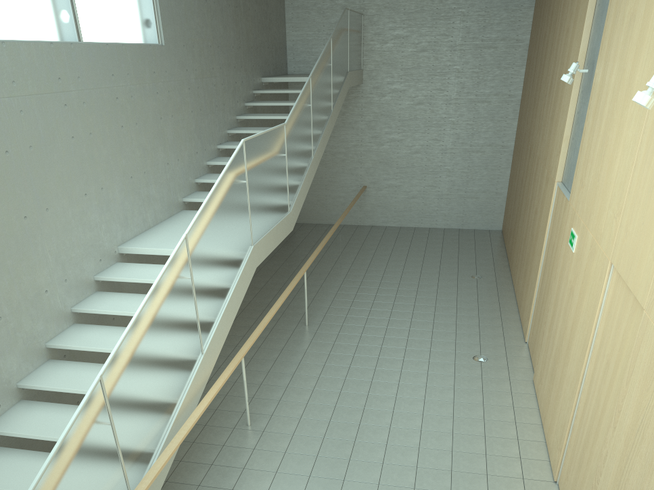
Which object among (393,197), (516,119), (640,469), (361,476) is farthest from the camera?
(393,197)

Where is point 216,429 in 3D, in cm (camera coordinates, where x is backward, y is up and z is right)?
(-575, -187, -116)

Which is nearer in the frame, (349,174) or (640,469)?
(640,469)

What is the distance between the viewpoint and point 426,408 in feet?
20.0

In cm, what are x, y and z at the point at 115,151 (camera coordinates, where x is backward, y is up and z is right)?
(-663, 95, -225)

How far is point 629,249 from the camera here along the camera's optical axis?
12.7ft

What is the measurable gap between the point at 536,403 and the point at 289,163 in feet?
13.6

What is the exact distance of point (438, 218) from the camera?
1347cm

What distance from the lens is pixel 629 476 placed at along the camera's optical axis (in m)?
3.08

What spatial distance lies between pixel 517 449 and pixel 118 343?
3865mm

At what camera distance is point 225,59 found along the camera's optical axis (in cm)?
986

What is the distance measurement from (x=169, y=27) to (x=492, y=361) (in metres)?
5.68

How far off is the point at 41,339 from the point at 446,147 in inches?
385

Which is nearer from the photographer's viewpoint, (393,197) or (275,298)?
(275,298)

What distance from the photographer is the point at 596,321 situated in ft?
14.5

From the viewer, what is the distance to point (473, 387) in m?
6.55

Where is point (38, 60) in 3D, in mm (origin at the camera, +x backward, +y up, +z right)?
(-5514, 1493, -2448)

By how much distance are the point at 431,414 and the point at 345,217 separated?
8.27 m

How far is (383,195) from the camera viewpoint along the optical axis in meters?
13.6

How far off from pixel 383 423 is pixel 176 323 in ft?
8.39

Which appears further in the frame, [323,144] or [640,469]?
[323,144]

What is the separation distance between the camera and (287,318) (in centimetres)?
863

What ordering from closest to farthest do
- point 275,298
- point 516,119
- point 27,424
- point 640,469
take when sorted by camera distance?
1. point 640,469
2. point 27,424
3. point 275,298
4. point 516,119
